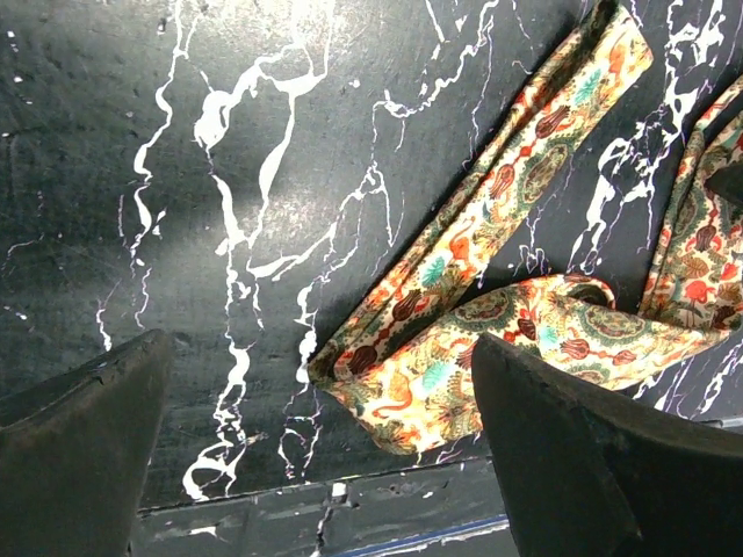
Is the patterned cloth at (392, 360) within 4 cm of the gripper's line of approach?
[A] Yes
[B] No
B

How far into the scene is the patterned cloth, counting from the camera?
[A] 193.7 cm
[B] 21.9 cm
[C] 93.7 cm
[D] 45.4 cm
B

